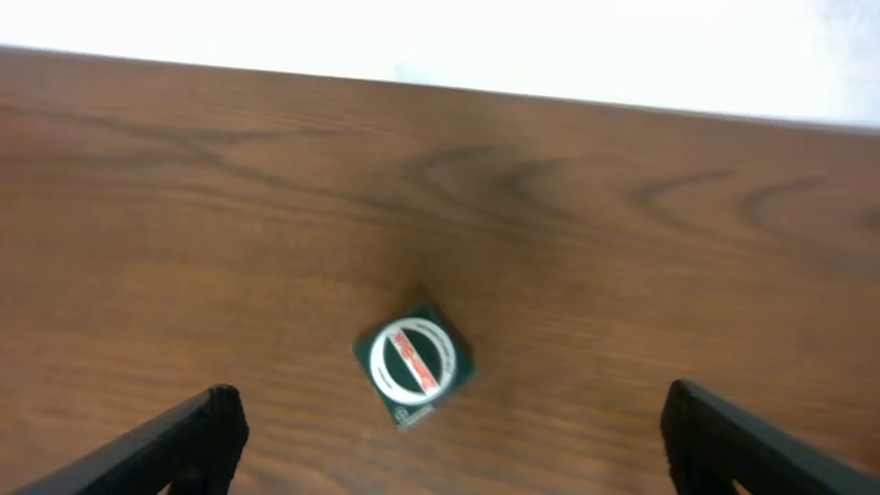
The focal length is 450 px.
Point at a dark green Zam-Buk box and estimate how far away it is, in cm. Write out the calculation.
Location: (414, 358)
Endpoints: (377, 388), (455, 338)
Size in the image = √((455 − 377)² + (388 − 338)²) = 93 px
Actual size ≈ 6.1 cm
Distance from the camera = focal length × actual size / size in the image = 450 × 6.1 / 93 = 29.5 cm
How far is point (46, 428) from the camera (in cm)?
29.9
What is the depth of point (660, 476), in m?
0.295
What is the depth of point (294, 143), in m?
0.401
